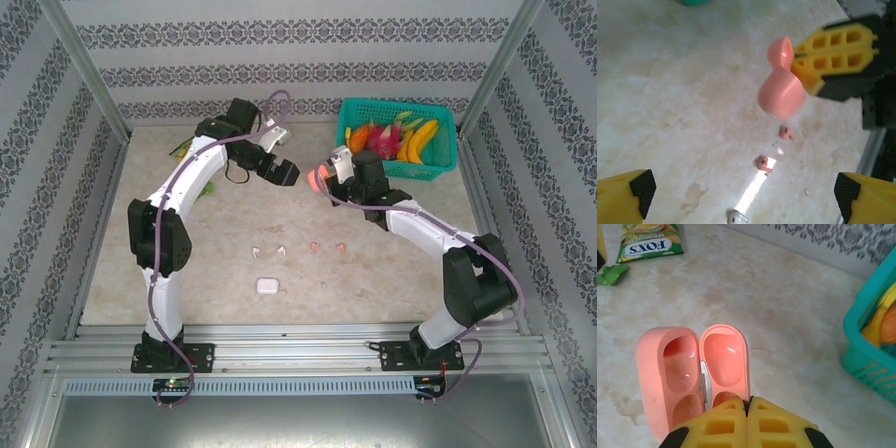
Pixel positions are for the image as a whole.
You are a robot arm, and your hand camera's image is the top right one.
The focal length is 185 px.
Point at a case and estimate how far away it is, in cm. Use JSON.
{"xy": [781, 91], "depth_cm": 11.8}
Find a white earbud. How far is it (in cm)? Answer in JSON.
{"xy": [736, 217], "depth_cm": 27.2}
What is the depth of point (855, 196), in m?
0.08
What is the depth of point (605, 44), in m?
0.24
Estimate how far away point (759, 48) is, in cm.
35.5
